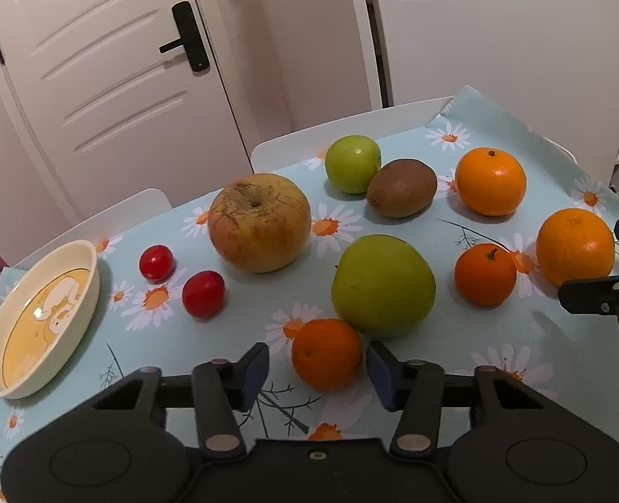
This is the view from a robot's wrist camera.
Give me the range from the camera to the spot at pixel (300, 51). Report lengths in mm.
656 millimetres from the camera.
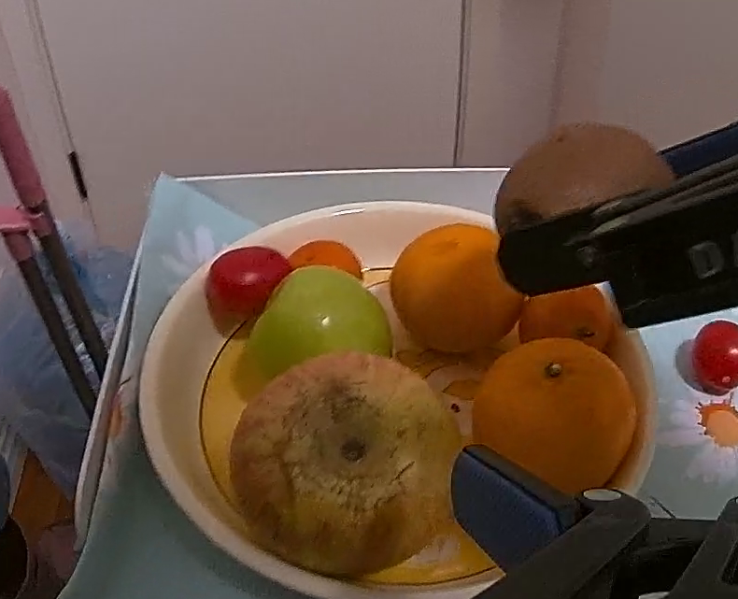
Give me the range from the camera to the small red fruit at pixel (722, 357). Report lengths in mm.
294 millimetres from the camera.
